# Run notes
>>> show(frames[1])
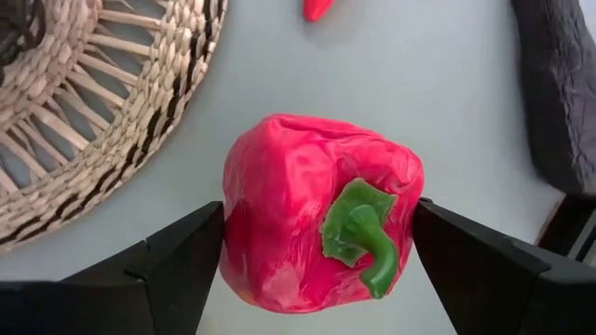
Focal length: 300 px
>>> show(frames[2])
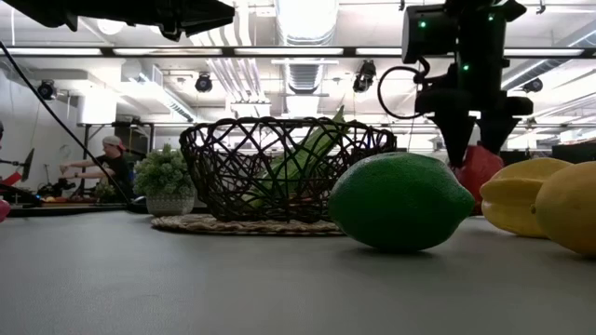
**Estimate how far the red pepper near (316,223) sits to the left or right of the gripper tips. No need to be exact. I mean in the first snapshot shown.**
5 mm left

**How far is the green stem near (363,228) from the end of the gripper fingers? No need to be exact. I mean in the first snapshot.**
24 mm

